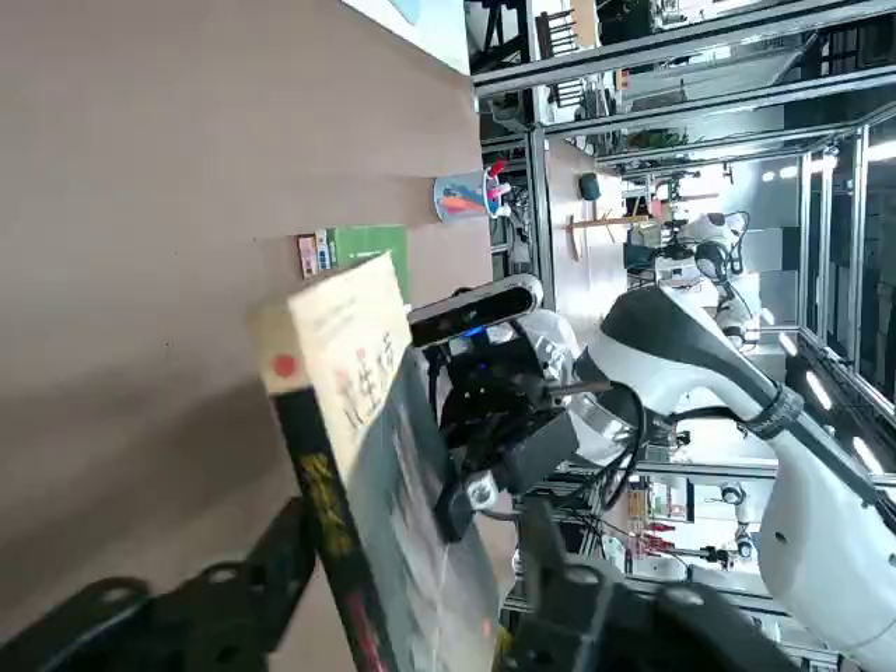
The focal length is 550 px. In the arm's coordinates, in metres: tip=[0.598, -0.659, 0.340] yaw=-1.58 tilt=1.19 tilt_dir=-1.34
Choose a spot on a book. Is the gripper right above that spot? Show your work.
Book: at (380, 464)
Where the gripper would land: (395, 517)
Error right in the image ≈ -0.004 m
Error up in the image ≈ 0.016 m
Image right, in the arm's axes = (cos(yaw), sin(yaw)) = (cos(-1.58), sin(-1.58)) = (-0.009, -1.000)
Image up, in the arm's axes = (-sin(yaw), cos(yaw)) = (1.000, -0.009)
Move = error right × image right + error up × image up = -0.004 × (-0.009, -1.000) + 0.016 × (1.000, -0.009) = (0.016, 0.004) m
New position = tip + move = (0.598, -0.659) + (0.016, 0.004) = (0.614, -0.655) m
Distance to move = √(0.016² + 0.004²) = 0.016 m
Lined up (within 0.02 m)? 0.016 < 0.02, so yes
